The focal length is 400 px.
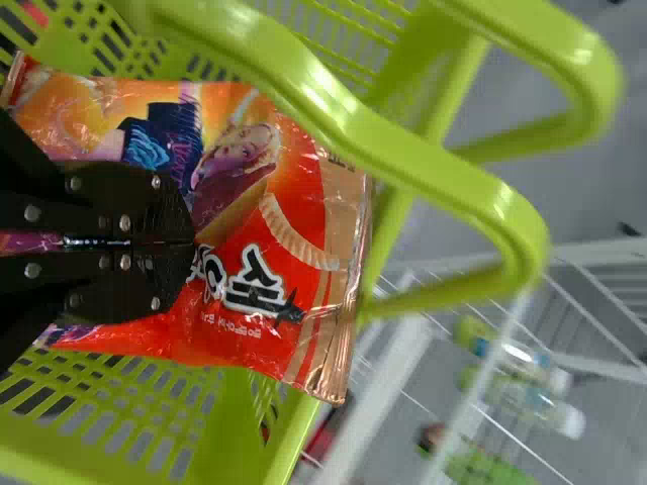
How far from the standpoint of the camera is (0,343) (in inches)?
3.77
